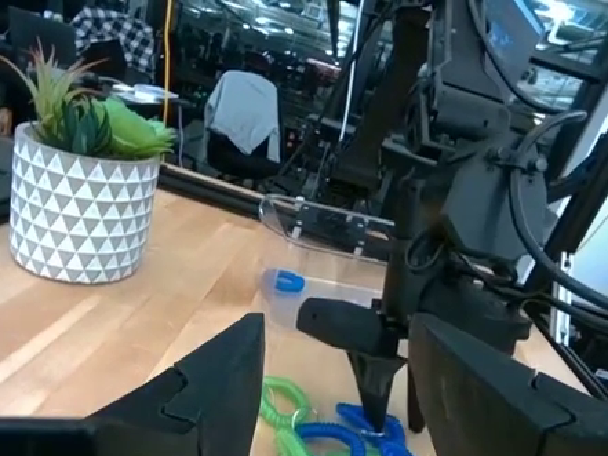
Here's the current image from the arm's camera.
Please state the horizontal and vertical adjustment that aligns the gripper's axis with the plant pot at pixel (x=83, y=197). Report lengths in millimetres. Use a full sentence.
To line the gripper up with the plant pot at pixel (x=83, y=197) in its own frame, it should move 193 millimetres to the left and 34 millimetres down.
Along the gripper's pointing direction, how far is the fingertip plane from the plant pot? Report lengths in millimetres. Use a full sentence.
In the gripper's forward direction, the gap from the tips to the plant pot measures 291 millimetres.
